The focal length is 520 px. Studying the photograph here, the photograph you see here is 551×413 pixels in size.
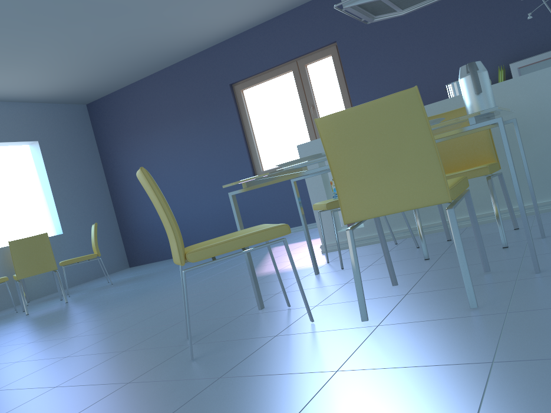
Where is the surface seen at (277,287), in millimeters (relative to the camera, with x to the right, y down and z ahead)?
(13, 442, 2857)

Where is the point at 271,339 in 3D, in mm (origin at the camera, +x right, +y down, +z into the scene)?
(-15, 470, 1839)

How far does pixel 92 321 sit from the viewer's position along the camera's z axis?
10.9 feet

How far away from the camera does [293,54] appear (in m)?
6.04

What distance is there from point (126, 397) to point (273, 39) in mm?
5217

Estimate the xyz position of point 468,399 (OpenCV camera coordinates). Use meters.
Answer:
(0.38, 0.38, 1.03)

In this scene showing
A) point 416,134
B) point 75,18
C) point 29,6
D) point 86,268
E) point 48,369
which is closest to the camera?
point 416,134

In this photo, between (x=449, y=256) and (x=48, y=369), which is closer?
(x=48, y=369)

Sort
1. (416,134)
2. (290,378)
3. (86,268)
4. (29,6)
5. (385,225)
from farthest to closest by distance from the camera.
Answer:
(86,268) → (29,6) → (385,225) → (416,134) → (290,378)

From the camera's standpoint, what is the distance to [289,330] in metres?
1.90

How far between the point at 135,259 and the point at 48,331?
4.30 m

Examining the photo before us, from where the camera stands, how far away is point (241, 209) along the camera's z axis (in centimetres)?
667

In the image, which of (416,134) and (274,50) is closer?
(416,134)

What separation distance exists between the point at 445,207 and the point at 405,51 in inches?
105

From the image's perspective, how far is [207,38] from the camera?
6213 millimetres

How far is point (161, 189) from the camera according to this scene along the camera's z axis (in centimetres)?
727

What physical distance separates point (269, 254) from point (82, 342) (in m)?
2.14

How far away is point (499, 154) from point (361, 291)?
1.82m

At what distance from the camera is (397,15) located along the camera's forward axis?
3.86 metres

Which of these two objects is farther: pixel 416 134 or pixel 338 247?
pixel 338 247

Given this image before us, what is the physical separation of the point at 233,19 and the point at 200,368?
485 cm

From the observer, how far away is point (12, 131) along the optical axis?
6.59m

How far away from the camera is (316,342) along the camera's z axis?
1669 mm
